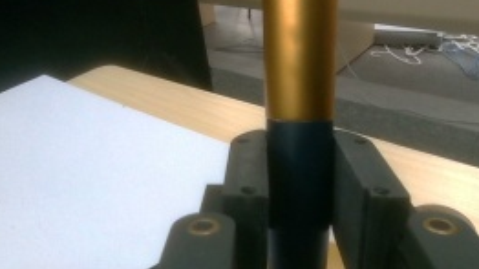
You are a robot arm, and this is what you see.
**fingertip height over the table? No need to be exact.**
about 14 centimetres

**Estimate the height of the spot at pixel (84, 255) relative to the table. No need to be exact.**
about 0 centimetres

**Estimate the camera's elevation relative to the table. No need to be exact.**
about 21 centimetres

